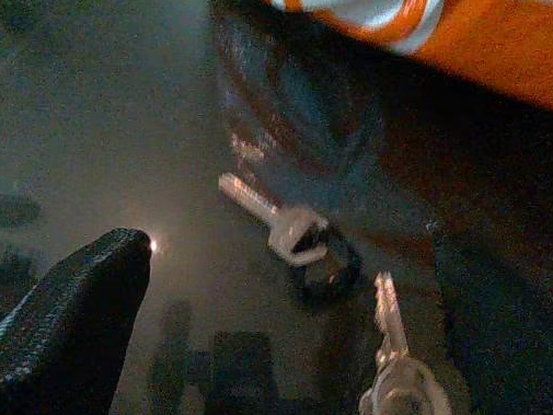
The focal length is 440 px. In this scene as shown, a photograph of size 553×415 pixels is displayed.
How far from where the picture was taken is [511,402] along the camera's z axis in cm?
7.5

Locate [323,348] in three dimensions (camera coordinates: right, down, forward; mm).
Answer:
(17, 51, 161)

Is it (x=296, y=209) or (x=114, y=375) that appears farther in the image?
(x=296, y=209)

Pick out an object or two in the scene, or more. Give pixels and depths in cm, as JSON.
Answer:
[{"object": "table", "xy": [75, 108], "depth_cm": 19.1}]

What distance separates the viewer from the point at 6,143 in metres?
0.18

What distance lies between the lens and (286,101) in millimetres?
198

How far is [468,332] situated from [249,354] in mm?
91

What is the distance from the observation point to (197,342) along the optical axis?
16.1 cm

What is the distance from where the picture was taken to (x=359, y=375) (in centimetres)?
15.8

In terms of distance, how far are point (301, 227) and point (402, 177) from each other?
49 millimetres

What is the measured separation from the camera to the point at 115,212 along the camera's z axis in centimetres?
17.5

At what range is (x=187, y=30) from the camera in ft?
0.69

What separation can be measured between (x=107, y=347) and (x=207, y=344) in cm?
8.7

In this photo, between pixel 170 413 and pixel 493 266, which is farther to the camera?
pixel 170 413

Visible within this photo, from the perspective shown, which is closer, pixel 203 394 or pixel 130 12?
pixel 203 394

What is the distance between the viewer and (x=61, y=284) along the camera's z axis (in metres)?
0.07

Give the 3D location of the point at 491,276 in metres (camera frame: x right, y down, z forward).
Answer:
(0.039, 0.013, 0.083)

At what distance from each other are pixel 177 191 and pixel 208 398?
7.9 centimetres
